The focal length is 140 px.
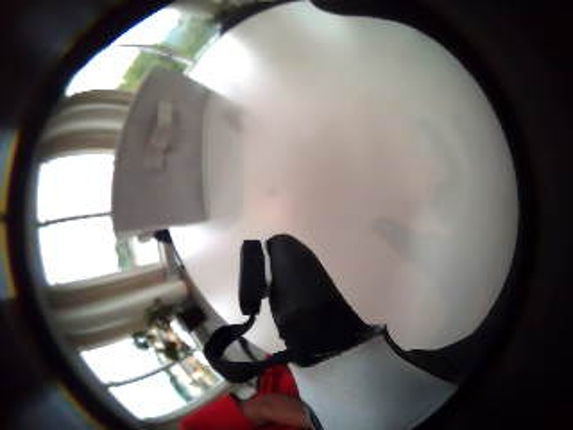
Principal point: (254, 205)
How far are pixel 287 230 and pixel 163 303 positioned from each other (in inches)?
77.30

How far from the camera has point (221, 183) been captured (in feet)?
0.668

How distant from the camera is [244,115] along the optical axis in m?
0.173

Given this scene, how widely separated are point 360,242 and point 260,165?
13.1 cm

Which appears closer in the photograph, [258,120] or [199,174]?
[258,120]

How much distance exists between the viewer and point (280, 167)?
14.5 centimetres

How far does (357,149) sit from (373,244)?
0.270 ft

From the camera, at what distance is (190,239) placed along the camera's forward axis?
0.268m

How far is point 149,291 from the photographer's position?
3.952ft

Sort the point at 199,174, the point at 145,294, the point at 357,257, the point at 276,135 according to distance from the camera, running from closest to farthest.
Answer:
1. the point at 357,257
2. the point at 276,135
3. the point at 199,174
4. the point at 145,294

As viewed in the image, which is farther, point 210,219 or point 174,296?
point 174,296

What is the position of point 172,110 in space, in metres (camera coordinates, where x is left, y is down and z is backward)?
(0.136, -0.160, -0.180)

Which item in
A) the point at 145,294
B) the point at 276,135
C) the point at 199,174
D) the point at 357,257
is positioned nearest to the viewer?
the point at 357,257

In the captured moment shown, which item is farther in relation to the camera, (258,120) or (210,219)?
(210,219)

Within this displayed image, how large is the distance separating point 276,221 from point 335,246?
0.065 m

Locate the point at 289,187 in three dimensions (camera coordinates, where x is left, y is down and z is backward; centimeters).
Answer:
(-3.5, -1.9, -13.9)

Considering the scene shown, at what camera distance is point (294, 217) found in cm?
13.6

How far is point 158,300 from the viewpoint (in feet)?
3.992

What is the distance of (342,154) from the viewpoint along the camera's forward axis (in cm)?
10.6

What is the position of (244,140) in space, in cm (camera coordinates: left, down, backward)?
(1.3, -8.7, -17.4)

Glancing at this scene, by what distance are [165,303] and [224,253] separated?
1.860 meters

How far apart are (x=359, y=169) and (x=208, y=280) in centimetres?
28.8

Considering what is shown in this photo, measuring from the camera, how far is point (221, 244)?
0.686 ft
